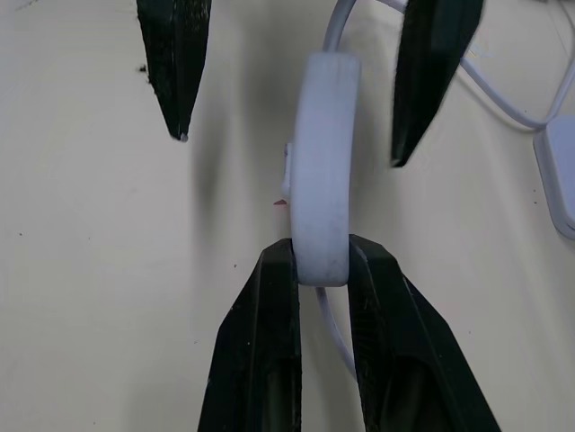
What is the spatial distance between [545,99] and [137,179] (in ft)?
0.800

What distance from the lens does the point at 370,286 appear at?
0.235 feet

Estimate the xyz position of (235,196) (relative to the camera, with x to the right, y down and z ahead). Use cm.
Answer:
(-2.1, -0.8, 15.7)

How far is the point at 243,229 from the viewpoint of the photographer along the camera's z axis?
0.153 m

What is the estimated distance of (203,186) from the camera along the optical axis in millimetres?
155

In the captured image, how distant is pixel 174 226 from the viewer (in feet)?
0.480

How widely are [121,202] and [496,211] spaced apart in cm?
18.6

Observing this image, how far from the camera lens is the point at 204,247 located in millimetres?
147

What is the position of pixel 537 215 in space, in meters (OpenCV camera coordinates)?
(0.142, 0.000, 0.195)

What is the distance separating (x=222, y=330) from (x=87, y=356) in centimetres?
8.6

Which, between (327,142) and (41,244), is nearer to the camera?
(327,142)

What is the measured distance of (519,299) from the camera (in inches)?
6.82

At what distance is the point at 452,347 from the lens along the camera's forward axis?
63 mm

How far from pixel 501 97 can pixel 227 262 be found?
0.190 metres

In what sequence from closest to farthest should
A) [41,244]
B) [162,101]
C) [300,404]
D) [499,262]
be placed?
[300,404]
[162,101]
[41,244]
[499,262]

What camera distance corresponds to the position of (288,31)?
19.3 centimetres

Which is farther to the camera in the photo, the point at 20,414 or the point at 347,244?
the point at 20,414
